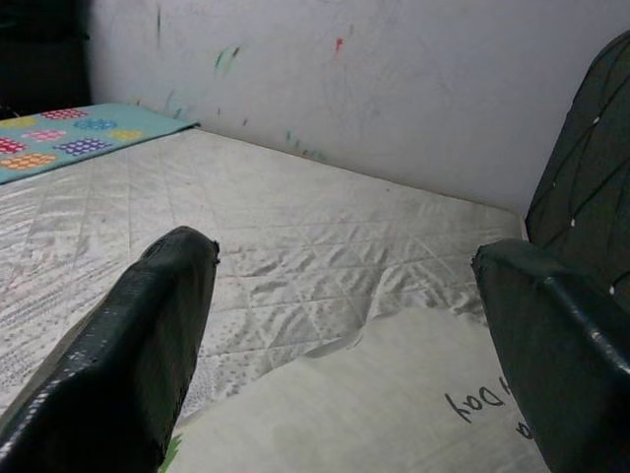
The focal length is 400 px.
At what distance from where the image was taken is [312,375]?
1.335 feet

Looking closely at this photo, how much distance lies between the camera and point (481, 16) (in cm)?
105.6

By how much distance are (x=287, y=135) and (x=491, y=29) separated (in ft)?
2.291

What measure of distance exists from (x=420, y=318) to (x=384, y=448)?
0.230m

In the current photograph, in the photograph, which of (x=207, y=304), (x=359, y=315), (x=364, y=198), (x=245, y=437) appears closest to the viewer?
(x=207, y=304)

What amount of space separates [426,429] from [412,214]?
805 mm

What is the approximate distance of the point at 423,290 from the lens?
810 millimetres

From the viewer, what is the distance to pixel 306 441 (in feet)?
1.078

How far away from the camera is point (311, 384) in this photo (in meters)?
0.392

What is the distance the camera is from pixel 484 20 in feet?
3.463

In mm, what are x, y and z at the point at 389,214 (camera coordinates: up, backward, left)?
(46, -1085, -200)

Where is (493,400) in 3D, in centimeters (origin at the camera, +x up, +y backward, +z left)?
(-16.0, -38.1, -16.9)

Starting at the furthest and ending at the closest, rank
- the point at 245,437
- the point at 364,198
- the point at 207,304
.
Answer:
the point at 364,198, the point at 245,437, the point at 207,304

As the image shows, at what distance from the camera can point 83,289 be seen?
0.691 m

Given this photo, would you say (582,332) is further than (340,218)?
No

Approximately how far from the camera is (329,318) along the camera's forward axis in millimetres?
704

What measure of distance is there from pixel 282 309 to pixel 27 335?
1.253ft

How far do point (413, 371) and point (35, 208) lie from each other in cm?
89.8

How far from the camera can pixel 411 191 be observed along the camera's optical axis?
1.234m

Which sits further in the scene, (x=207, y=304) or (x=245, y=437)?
(x=245, y=437)

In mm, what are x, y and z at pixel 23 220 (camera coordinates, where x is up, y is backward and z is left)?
(23, -852, 615)

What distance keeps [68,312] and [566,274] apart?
2.375ft

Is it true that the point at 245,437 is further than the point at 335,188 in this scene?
No
